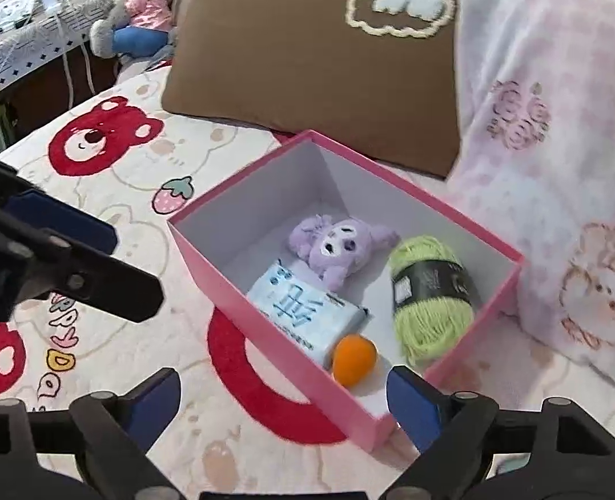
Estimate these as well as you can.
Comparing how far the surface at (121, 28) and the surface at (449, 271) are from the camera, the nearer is the surface at (449, 271).
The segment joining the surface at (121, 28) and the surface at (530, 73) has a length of 44.6 inches.
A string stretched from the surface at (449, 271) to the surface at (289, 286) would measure 6.6 inches.
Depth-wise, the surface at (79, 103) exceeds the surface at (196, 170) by 21.5 inches.
